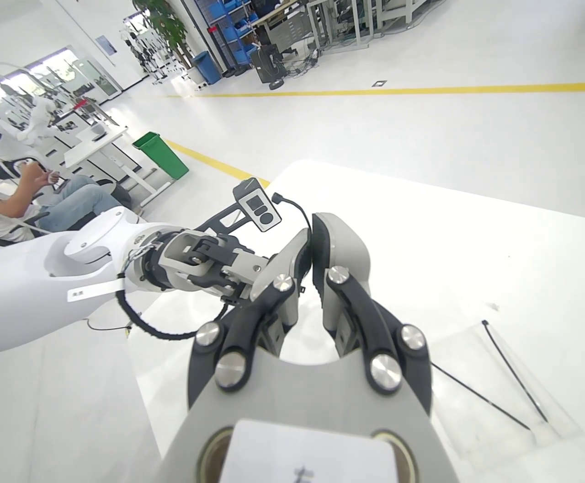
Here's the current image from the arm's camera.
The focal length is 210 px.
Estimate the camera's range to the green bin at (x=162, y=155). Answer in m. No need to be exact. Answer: Depth: 2.21 m.
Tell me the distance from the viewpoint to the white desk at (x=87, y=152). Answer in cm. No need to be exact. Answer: About 189 cm.
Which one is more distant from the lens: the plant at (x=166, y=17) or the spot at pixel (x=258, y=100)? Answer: It would be the plant at (x=166, y=17).
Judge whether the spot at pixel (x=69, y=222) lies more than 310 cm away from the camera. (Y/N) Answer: N
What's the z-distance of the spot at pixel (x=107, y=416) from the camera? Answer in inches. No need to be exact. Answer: The depth is 44 in.
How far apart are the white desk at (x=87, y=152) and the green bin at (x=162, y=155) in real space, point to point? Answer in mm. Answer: Estimated: 566 mm.
